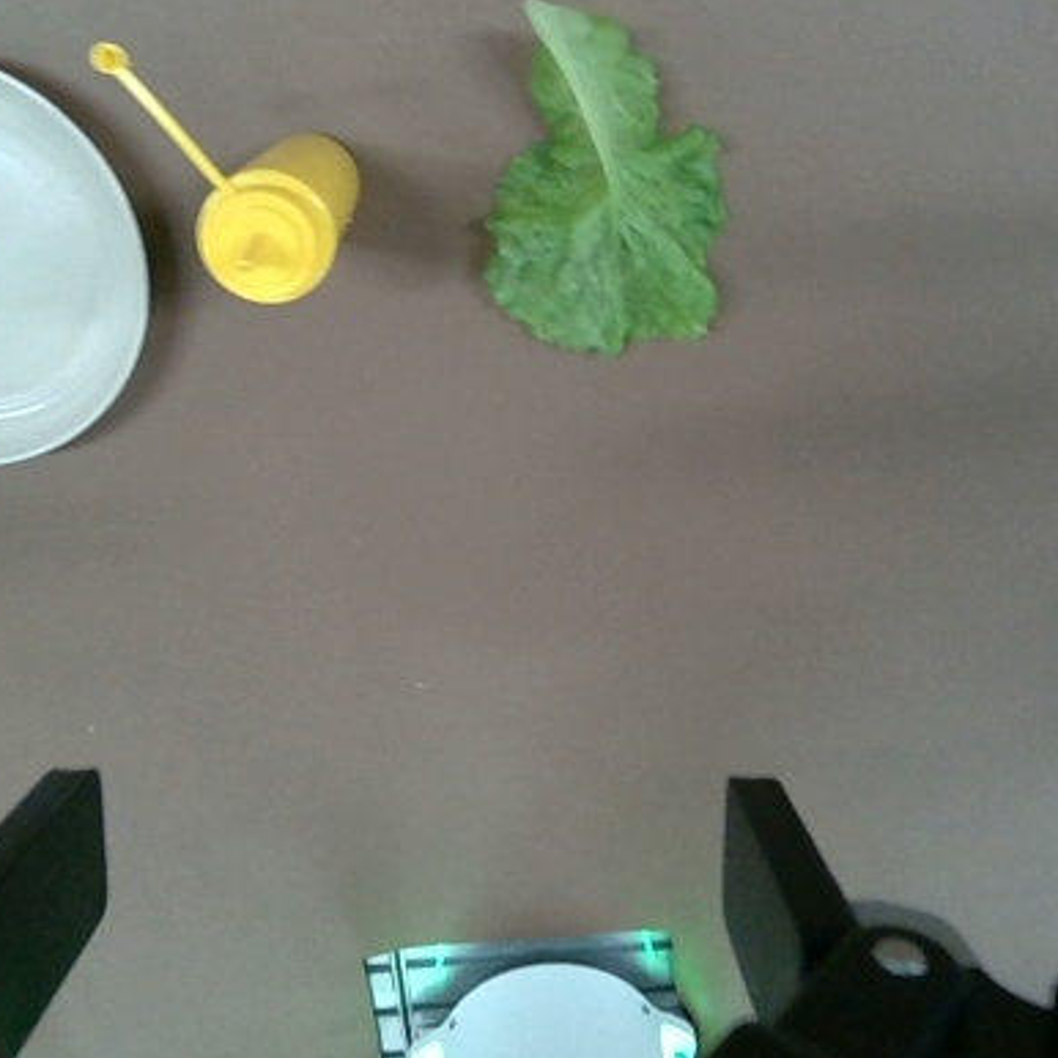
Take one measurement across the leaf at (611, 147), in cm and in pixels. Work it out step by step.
Physical span ≈ 14.8 cm
Opposite edges: (595, 349), (622, 29)
Span in pixels = √((622 - 595)² + (349 - 29)²) = 321 px
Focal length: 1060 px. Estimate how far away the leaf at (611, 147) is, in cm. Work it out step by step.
Depth = focal length · physical span / span in pixels = 1060 · 14.8 / 321 = 48.9 cm
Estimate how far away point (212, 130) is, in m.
0.494
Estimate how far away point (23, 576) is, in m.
0.574
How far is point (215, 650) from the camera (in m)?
0.592
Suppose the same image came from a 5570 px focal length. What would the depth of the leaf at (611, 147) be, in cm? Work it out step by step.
Depth = focal length · physical span / span in pixels = 5570 · 14.8 / 321 = 256.8 cm
